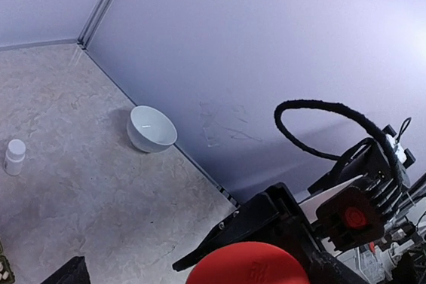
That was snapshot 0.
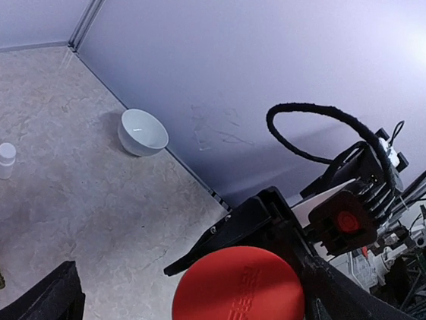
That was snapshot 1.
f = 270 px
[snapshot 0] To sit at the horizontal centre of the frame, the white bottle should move right.
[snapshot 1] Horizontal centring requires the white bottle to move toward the right.
